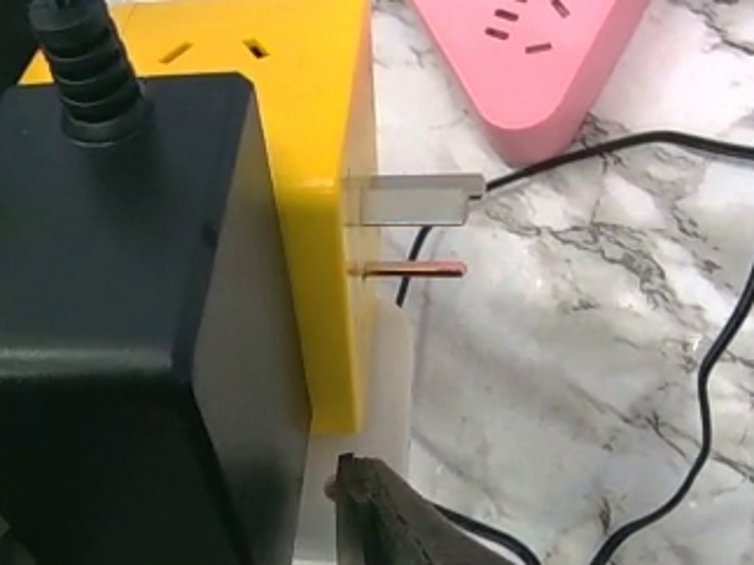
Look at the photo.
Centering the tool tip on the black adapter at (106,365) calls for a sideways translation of 7 mm left.
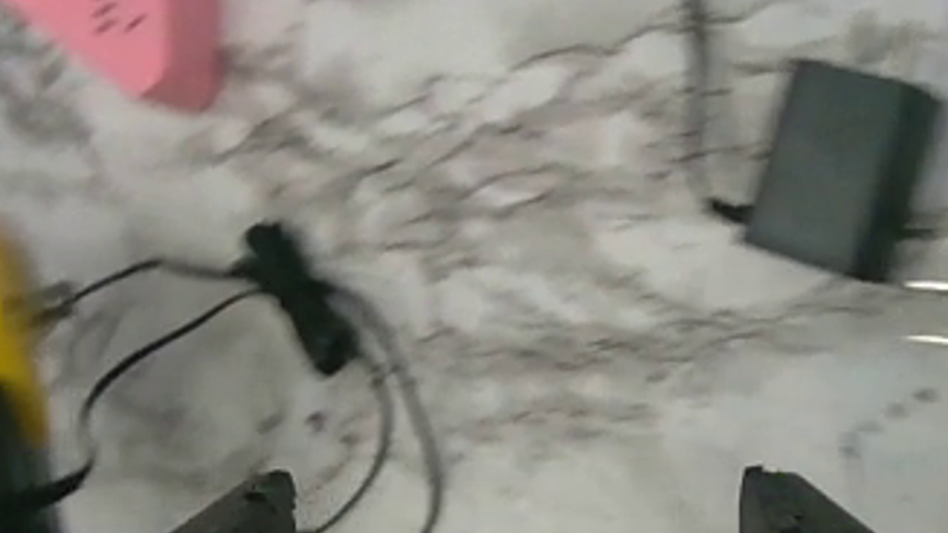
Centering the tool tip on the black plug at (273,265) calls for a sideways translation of 95 mm left.
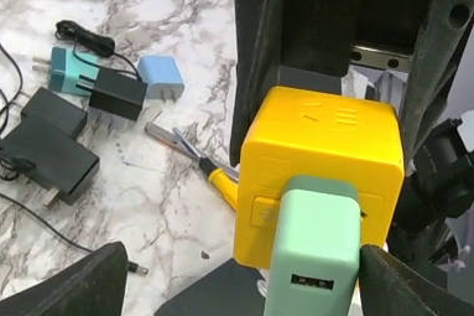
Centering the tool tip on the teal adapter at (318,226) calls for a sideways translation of 24 mm right.
